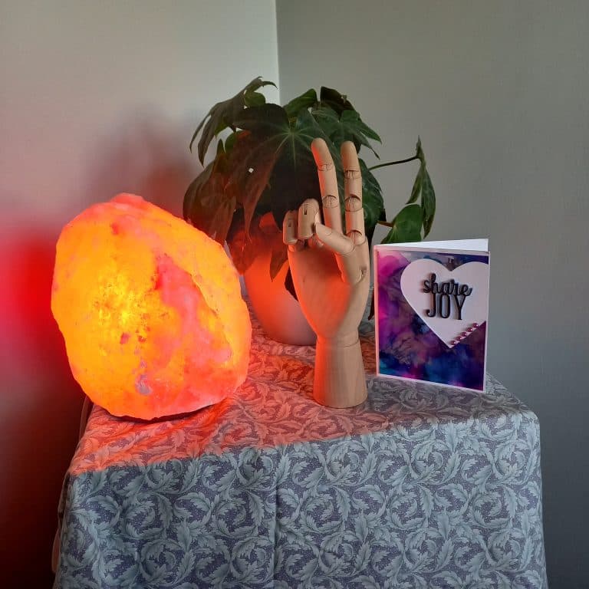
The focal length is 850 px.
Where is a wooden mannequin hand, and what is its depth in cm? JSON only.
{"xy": [333, 277], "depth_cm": 87.2}
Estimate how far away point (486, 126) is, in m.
1.159
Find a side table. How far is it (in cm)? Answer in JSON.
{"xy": [307, 489], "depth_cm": 83.5}
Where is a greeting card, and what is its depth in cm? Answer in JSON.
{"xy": [433, 311], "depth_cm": 89.6}
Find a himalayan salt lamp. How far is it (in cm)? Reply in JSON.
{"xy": [148, 310], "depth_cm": 84.1}
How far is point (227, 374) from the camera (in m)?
0.893
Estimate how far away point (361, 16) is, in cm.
121.2
